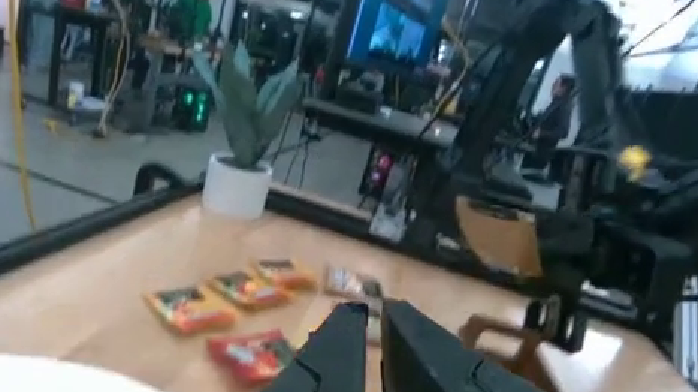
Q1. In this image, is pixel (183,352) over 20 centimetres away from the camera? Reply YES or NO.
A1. YES

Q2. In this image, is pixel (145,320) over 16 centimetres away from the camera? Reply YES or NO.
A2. YES

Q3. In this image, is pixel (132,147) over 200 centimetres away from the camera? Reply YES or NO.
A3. YES

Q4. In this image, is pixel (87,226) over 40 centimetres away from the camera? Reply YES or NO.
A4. YES

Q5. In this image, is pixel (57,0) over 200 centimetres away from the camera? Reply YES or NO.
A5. YES

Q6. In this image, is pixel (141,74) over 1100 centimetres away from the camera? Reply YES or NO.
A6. NO

